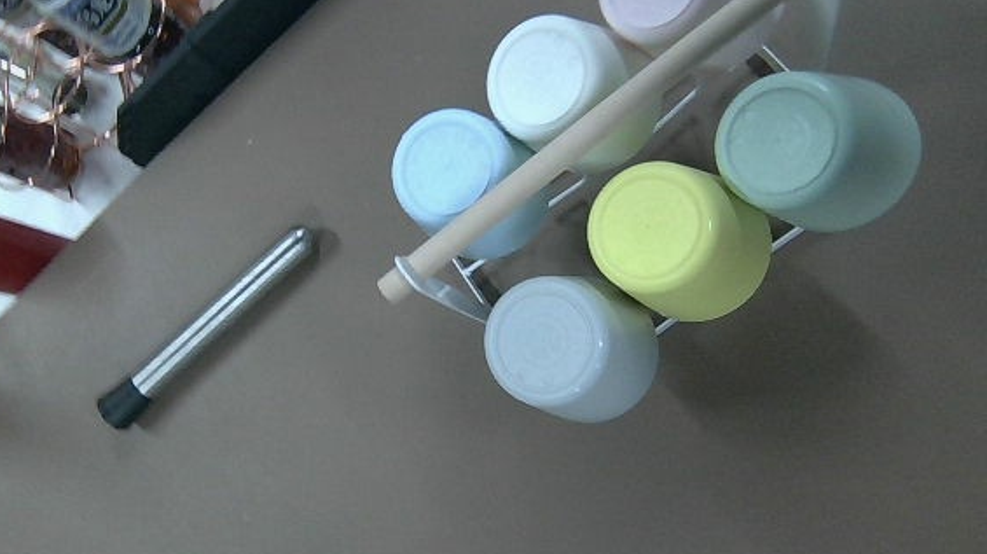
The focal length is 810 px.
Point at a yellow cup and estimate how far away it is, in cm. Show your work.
Pixel: (675, 238)
Edges: (607, 183), (749, 297)
Apparent span = √((749 - 607)² + (297 - 183)²) = 182 px
Physical span ≈ 8.1 cm
Distance = focal length · physical span / apparent span = 810 · 8.1 / 182 = 36.0 cm
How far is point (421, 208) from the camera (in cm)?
39.5
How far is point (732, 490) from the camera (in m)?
0.471
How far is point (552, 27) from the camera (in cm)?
36.4
